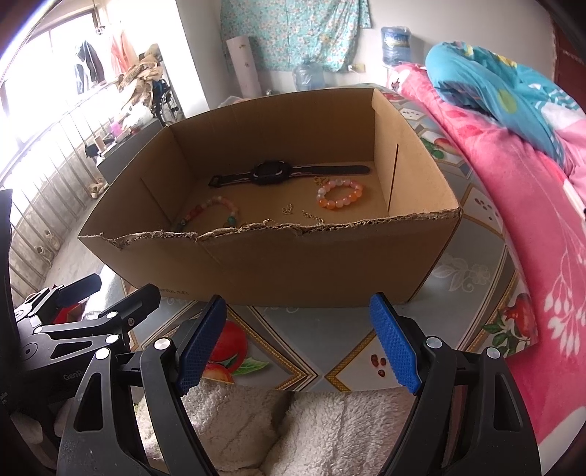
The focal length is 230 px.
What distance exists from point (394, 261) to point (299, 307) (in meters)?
0.10

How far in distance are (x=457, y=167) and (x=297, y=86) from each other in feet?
6.21

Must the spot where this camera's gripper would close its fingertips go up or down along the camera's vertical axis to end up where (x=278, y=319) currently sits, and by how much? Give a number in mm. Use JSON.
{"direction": "down", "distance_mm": 30}

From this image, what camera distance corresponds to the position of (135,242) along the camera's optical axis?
0.391 feet

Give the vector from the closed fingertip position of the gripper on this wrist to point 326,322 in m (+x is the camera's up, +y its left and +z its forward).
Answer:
(-0.031, -0.021, 0.046)

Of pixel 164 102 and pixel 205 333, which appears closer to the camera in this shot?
pixel 205 333

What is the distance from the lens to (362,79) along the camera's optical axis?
1.60m

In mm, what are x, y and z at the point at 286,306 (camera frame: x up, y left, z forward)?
(-56, 11, 186)

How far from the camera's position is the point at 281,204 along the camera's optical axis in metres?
0.27

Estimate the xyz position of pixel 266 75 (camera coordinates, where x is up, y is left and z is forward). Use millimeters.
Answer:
(1552, 310, 1683)

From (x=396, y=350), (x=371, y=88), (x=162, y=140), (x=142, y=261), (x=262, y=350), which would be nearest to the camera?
(x=396, y=350)

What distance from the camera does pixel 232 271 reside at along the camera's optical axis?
137 mm

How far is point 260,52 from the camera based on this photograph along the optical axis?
1.48m

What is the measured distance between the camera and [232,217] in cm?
25.6

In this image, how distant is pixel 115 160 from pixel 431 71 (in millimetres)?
1636

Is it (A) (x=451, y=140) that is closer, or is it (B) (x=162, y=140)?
(B) (x=162, y=140)

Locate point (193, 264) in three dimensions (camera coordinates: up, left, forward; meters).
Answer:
(-0.015, 0.068, 0.133)

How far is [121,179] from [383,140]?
0.974 ft

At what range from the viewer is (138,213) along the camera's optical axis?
8.60 inches

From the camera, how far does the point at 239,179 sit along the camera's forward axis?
1.003 ft

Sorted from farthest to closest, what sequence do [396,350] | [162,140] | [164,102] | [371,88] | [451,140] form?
[164,102], [451,140], [162,140], [371,88], [396,350]

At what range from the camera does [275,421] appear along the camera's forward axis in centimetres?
17.5

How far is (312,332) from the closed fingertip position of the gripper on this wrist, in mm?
57

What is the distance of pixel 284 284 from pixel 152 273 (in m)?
0.11

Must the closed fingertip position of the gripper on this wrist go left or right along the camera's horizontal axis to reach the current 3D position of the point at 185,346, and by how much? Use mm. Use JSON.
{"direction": "left", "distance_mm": 43}

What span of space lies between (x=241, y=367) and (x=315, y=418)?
7.7cm
